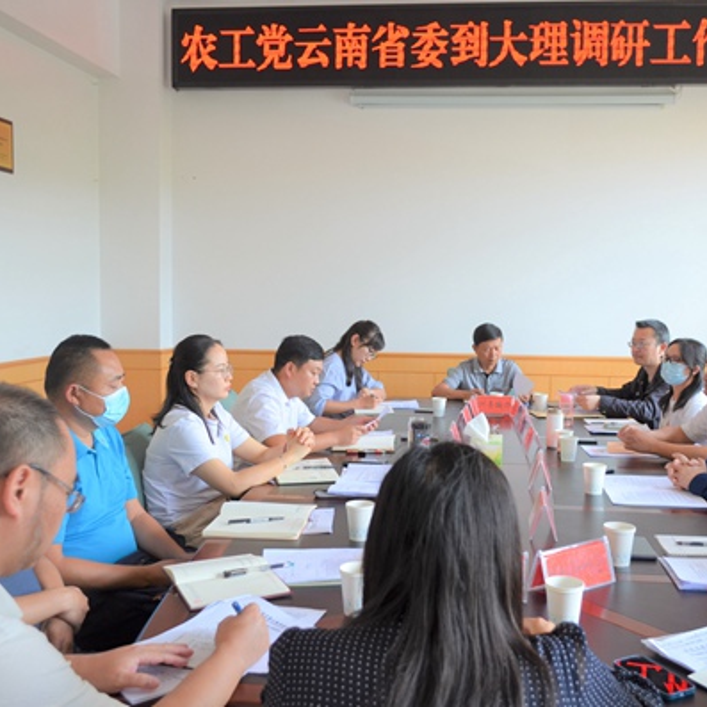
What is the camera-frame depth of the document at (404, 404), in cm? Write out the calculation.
Opposite edges: (384, 404), (419, 404)
Real size parallel to the image plane ~ 19.6 cm
Size in the image = 419 - 384 = 35 px
Focal length ~ 800 px
Distance = focal length * real size / size in the image = 800 * 19.6 / 35 = 448.0 cm
